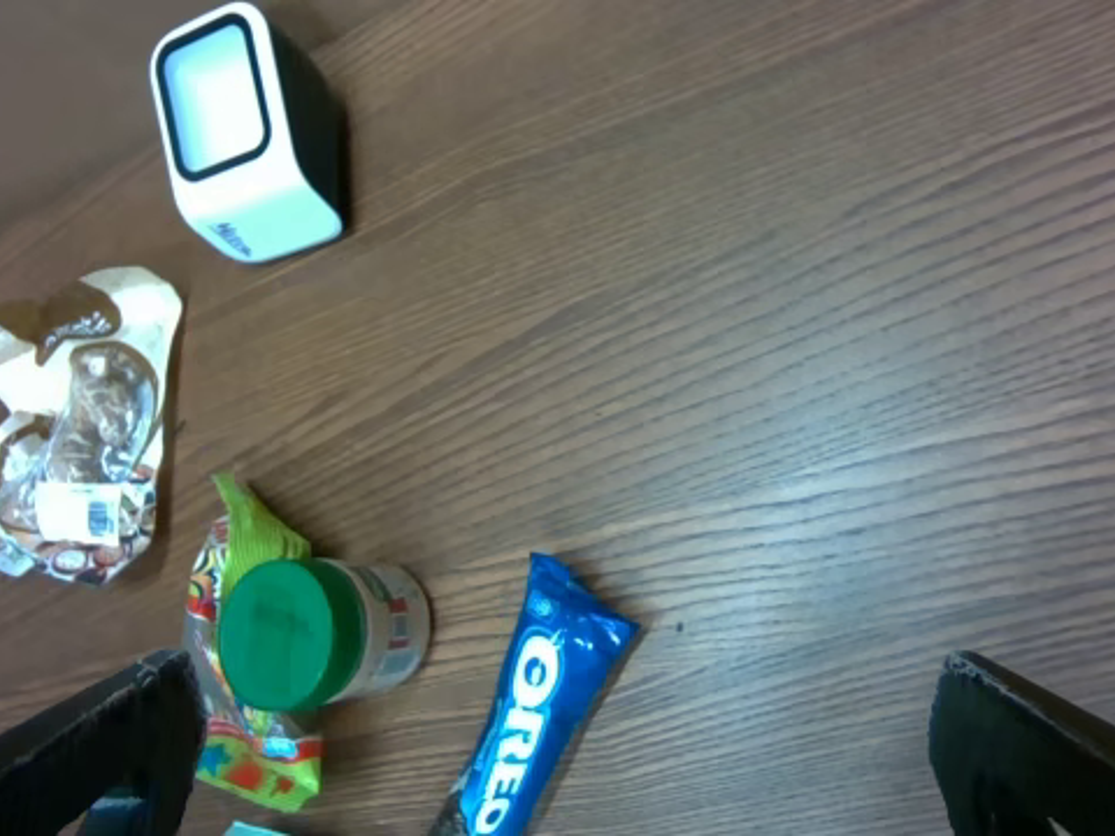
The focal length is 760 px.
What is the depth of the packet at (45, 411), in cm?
50.0
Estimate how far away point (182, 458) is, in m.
0.489
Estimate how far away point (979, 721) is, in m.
0.084
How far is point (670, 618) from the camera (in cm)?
35.1
